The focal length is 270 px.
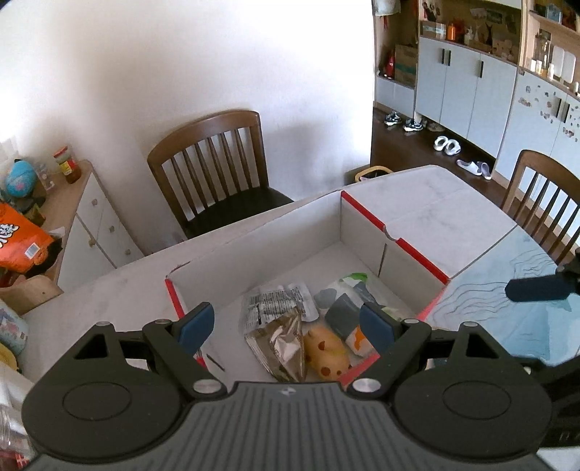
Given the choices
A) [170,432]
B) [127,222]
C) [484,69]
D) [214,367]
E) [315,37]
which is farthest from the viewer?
[484,69]

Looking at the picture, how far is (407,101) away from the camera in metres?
2.326

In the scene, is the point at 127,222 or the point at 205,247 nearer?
the point at 205,247

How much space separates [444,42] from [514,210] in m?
1.489

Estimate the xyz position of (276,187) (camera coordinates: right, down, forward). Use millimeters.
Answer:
(-56, -241, 1279)

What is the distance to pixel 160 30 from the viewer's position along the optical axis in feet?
1.946

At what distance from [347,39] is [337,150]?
0.566 meters

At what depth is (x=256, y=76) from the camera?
0.869m

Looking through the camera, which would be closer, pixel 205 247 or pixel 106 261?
pixel 205 247

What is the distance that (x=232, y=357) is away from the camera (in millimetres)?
334

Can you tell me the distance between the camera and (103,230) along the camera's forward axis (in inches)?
31.06

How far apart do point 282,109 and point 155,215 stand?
0.707 m

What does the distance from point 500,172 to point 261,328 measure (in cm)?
226.4

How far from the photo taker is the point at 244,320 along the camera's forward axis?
0.371 meters

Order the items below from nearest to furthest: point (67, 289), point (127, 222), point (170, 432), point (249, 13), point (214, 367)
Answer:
1. point (170, 432)
2. point (214, 367)
3. point (67, 289)
4. point (249, 13)
5. point (127, 222)

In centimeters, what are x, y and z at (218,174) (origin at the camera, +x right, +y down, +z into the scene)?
(-27.6, -25.1, 101.3)

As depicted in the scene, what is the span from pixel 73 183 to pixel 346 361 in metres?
1.025

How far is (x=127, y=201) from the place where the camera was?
97.1 cm

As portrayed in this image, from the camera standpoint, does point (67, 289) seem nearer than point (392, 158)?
Yes

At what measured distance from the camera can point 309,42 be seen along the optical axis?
33.19 inches

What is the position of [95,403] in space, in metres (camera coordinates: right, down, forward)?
(-0.045, 0.039, 0.041)

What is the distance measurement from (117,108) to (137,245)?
65.1 centimetres

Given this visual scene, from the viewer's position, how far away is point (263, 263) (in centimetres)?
38.7
